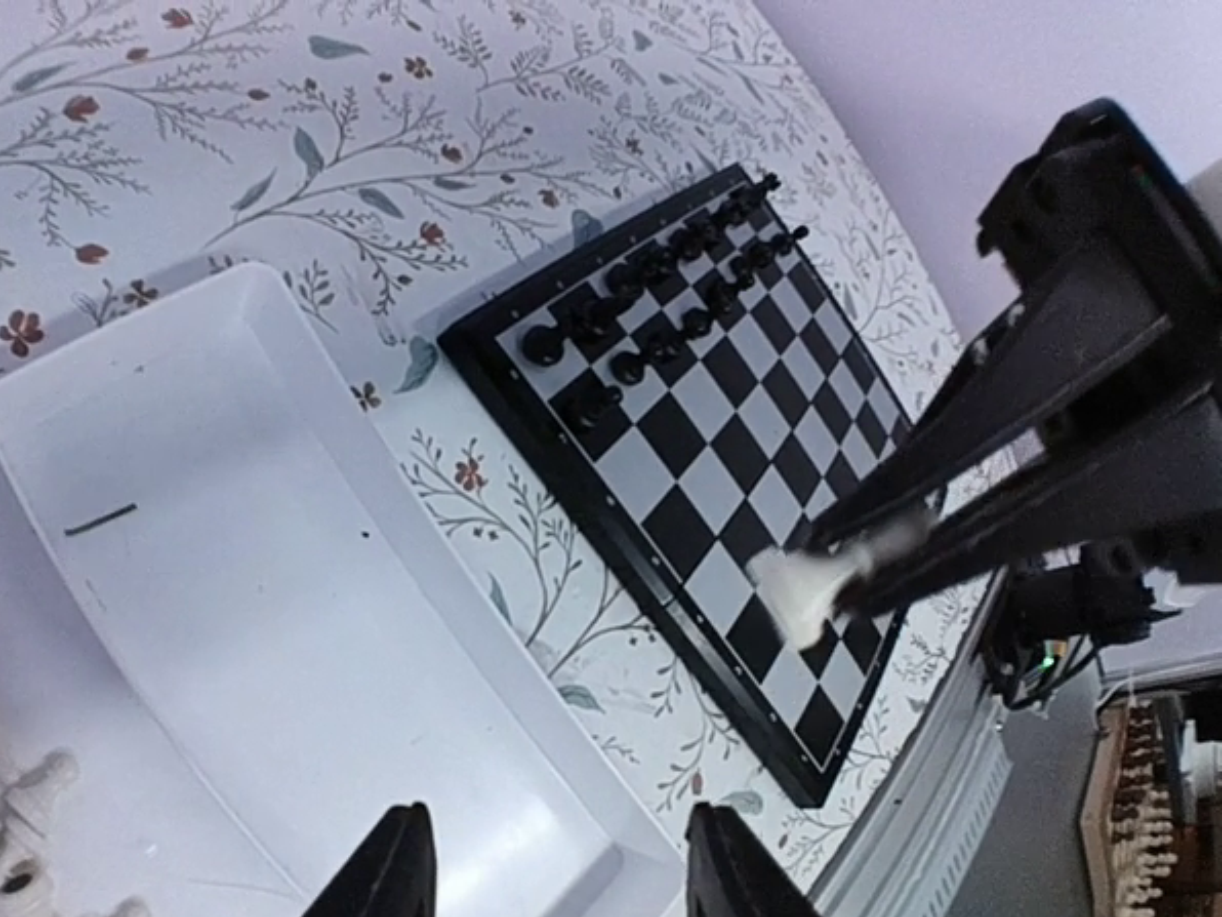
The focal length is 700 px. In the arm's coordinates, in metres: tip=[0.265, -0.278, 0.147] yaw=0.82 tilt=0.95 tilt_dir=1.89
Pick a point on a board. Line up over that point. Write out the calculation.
Board: at (741, 431)
Where the gripper would land: (319, 770)
Error right in the image ≈ 0.187 m
Error up in the image ≈ 0.158 m
Image right, in the arm's axes = (cos(yaw), sin(yaw)) = (cos(0.82), sin(0.82)) = (0.682, 0.731)
Image up, in the arm's axes = (-sin(yaw), cos(yaw)) = (-0.731, 0.682)
Move = error right × image right + error up × image up = 0.187 × (0.682, 0.731) + 0.158 × (-0.731, 0.682) = (0.012, 0.244) m
Goal = tip + move = (0.265, -0.278) + (0.012, 0.244) = (0.277, -0.034) m
Distance to move = √(0.012² + 0.244²) = 0.244 m
Already lined up (within 0.02 m)? 0.244 ≥ 0.02, so no
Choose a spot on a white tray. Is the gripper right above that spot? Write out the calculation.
White tray: at (294, 667)
Where the gripper would land: (319, 770)
Error right in the image ≈ -0.010 m
Error up in the image ≈ 0.033 m
Image right, in the arm's axes = (cos(yaw), sin(yaw)) = (cos(0.82), sin(0.82)) = (0.682, 0.731)
Image up, in the arm's axes = (-sin(yaw), cos(yaw)) = (-0.731, 0.682)
Move = error right × image right + error up × image up = -0.010 × (0.682, 0.731) + 0.033 × (-0.731, 0.682) = (-0.031, 0.015) m
Goal = tip + move = (0.265, -0.278) + (-0.031, 0.015) = (0.234, -0.263) m
Distance to move = √((-0.031)² + 0.015²) = 0.034 m
Lined up (within 0.02 m)? 0.034 ≥ 0.02, so no
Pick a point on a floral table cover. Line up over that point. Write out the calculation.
Floral table cover: at (394, 152)
Where the gripper would land: (319, 770)
Error right in the image ≈ 0.000 m
Error up in the image ≈ 0.260 m
Image right, in the arm's axes = (cos(yaw), sin(yaw)) = (cos(0.82), sin(0.82)) = (0.682, 0.731)
Image up, in the arm's axes = (-sin(yaw), cos(yaw)) = (-0.731, 0.682)
Move = error right × image right + error up × image up = 0.000 × (0.682, 0.731) + 0.260 × (-0.731, 0.682) = (-0.190, 0.177) m
Goal = tip + move = (0.265, -0.278) + (-0.190, 0.177) = (0.075, -0.101) m
Distance to move = √((-0.190)² + 0.177²) = 0.260 m
Already lined up (within 0.02 m)? 0.260 ≥ 0.02, so no
